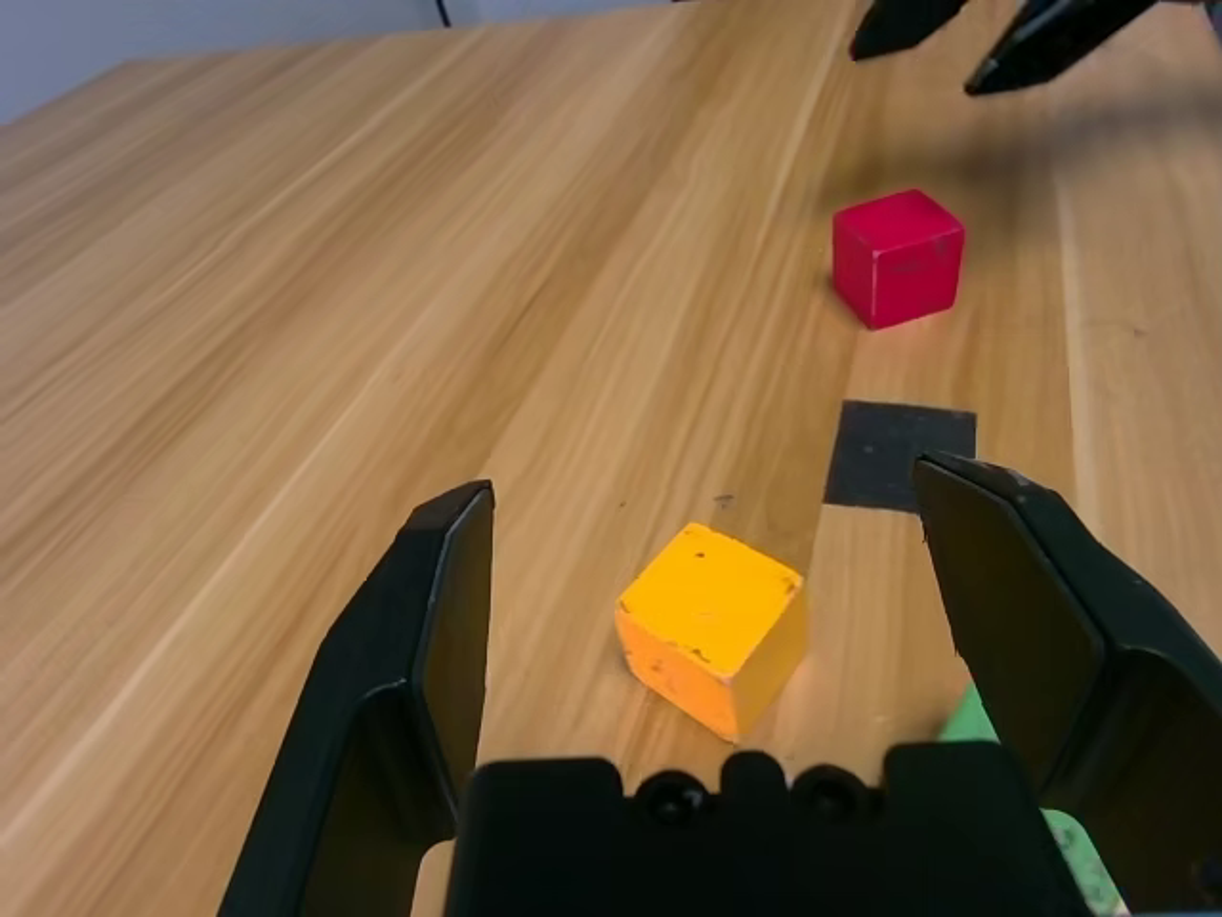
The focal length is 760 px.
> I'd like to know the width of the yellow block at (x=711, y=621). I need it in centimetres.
~5.2 centimetres
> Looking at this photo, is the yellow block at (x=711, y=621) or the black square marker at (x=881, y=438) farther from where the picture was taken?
The black square marker
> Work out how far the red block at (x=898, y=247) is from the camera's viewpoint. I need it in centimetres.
~30.5 centimetres
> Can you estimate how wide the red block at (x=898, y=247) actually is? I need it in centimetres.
~5.7 centimetres
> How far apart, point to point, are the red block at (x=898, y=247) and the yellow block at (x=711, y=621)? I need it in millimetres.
~189 millimetres
